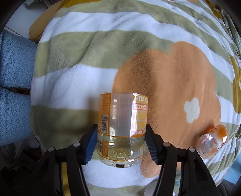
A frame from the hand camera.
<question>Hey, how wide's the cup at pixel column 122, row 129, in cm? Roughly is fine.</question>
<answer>5 centimetres</answer>
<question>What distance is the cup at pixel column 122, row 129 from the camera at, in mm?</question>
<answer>82 millimetres</answer>
